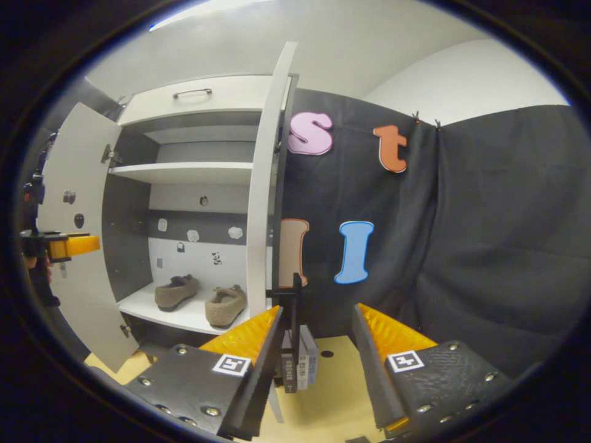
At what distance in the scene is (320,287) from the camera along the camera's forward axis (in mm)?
795

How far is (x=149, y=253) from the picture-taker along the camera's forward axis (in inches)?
25.89

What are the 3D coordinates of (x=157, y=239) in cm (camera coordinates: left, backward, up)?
(56.4, -67.1, -7.8)

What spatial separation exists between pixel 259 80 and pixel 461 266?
101.1 centimetres

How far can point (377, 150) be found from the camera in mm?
792

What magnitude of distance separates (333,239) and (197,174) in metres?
0.561

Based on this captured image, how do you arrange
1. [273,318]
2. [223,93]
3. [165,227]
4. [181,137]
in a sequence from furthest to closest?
1. [165,227]
2. [181,137]
3. [223,93]
4. [273,318]

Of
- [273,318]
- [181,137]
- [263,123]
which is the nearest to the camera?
[273,318]

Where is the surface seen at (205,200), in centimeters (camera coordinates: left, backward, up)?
(34.1, -69.9, 8.9)

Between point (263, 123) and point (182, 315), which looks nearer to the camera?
point (263, 123)

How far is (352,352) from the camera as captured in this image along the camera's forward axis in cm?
72.4

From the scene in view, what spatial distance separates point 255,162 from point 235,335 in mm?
151

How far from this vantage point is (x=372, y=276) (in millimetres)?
802

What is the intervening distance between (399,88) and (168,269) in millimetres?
2280

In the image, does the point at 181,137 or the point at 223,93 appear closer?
the point at 223,93

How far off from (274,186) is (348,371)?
0.842 metres

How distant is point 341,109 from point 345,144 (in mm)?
237

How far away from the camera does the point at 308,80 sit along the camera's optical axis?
1.694 meters

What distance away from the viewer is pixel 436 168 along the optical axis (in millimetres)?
771

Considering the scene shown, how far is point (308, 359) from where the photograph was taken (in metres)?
0.468

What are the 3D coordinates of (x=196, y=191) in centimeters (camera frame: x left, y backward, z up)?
(37.9, -69.3, 12.9)

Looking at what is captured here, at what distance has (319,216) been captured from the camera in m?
0.778

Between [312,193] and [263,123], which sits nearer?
[263,123]
